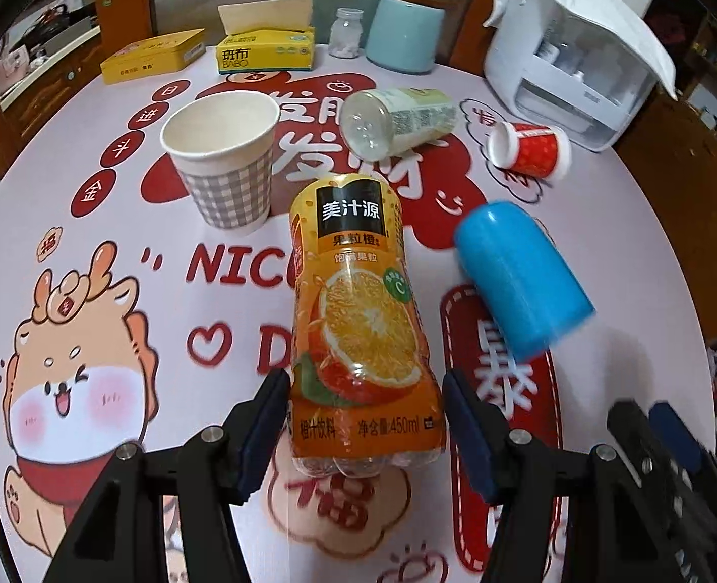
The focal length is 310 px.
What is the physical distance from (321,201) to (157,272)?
138mm

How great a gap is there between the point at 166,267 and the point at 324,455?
17.5 centimetres

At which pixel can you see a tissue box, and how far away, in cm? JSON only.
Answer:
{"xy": [266, 50], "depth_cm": 30.8}

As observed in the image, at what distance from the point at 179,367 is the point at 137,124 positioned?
0.309 meters

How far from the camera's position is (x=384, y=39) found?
0.348m

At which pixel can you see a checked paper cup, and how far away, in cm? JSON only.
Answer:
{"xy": [223, 156], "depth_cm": 13.5}

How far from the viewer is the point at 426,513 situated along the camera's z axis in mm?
145

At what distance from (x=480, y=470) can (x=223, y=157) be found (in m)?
0.169

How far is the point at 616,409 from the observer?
99 mm

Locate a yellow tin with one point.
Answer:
[153, 55]

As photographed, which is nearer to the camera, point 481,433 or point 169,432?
point 481,433

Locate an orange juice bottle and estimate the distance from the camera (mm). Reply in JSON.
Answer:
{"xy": [359, 318], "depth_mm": 108}

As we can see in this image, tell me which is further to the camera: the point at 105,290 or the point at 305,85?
the point at 305,85

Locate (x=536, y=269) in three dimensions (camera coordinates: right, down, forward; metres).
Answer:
(0.109, -0.014, 0.167)

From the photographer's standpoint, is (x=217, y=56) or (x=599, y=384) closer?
(x=599, y=384)

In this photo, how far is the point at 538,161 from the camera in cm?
26.7

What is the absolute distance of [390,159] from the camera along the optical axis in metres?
0.275

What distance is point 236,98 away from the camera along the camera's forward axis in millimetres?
161

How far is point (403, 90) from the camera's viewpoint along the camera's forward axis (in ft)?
0.776

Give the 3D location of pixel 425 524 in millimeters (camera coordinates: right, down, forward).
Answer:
(39, 136, 141)

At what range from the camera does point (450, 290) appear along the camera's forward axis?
0.217 metres
